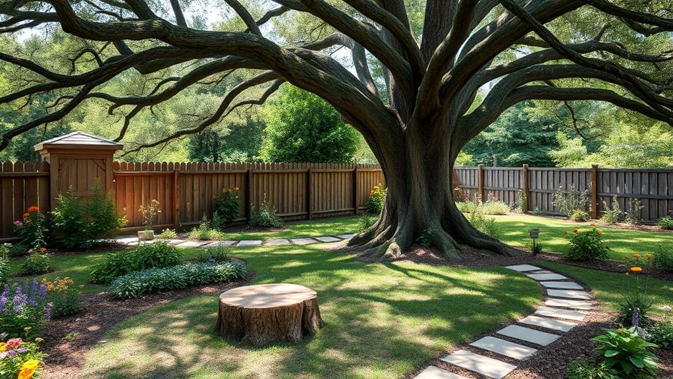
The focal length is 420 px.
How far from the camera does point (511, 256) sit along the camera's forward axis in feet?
24.9

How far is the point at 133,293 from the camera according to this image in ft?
17.1

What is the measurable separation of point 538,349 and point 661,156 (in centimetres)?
1938

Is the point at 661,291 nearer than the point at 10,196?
Yes

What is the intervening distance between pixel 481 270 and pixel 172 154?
78.5 feet

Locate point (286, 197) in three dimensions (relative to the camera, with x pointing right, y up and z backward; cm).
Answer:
(-163, -26, -1347)

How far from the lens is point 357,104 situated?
753 cm

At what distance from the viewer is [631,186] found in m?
12.2

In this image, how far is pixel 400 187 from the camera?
326 inches

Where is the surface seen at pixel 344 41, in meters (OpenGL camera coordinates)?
(0.19, 3.75, -10.61)

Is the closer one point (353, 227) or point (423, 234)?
point (423, 234)

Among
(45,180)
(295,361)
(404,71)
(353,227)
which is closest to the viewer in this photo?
(295,361)

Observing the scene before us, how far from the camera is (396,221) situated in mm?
8281

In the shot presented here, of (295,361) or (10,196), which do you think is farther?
(10,196)

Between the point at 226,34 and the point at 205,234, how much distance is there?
5336 millimetres

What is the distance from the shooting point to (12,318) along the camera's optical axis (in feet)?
11.4

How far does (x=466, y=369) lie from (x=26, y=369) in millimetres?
2911

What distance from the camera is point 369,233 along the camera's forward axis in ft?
28.0

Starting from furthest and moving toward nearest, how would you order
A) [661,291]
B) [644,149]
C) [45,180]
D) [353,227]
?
[644,149] > [353,227] > [45,180] > [661,291]

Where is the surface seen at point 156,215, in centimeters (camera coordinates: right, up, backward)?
(-468, -68, -1084)

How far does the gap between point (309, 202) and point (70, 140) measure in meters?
7.14

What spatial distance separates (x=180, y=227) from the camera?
11023 millimetres

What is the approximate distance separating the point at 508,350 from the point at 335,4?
9.85m
